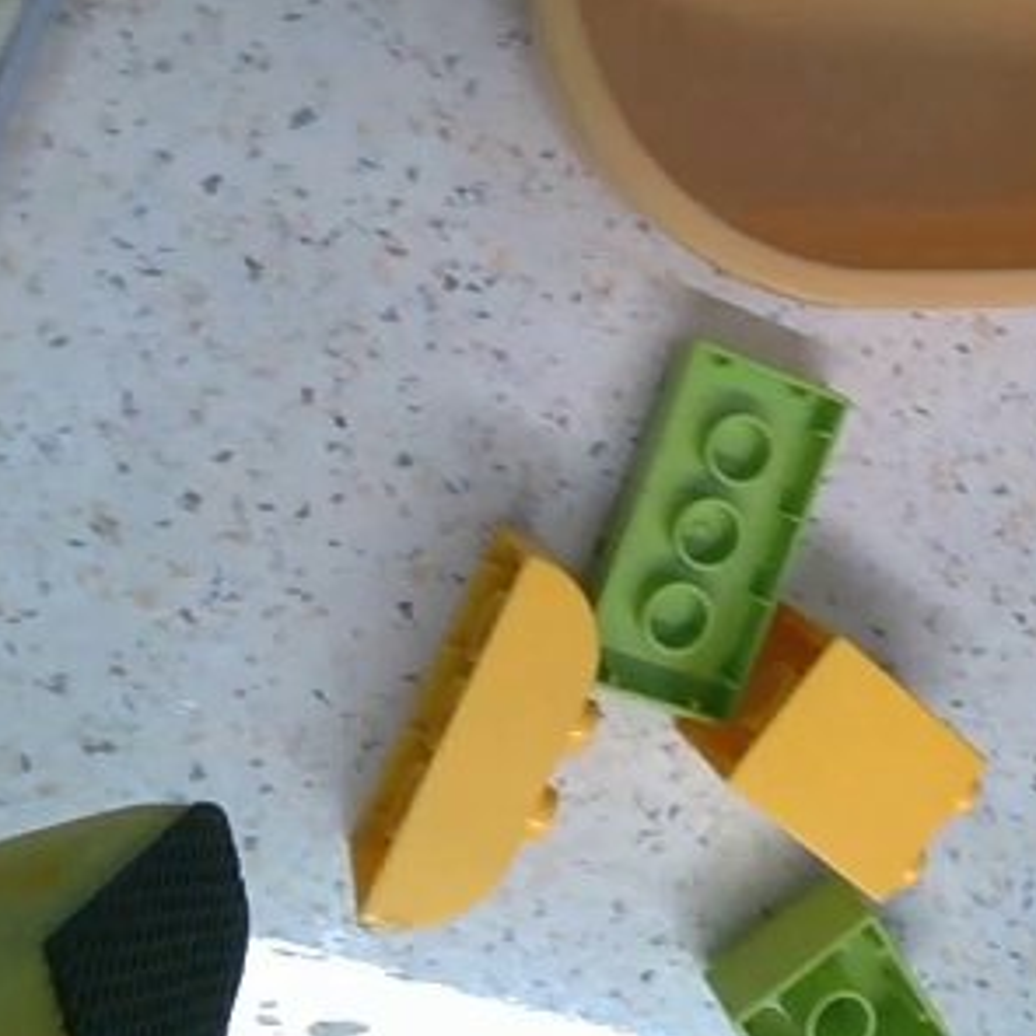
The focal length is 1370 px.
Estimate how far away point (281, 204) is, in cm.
23.2
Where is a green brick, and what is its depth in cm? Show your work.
Position in the image: (743, 435)
Endpoints: (645, 697), (766, 369)
Apparent size = sqrt((766 - 645)**2 + (697 - 369)**2) = 350 px
Real size ~ 6.3 cm
Distance from the camera = focal length * real size / apparent size = 1370 * 6.3 / 350 = 24.7 cm
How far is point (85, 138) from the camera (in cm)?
22.2
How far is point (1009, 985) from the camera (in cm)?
28.0
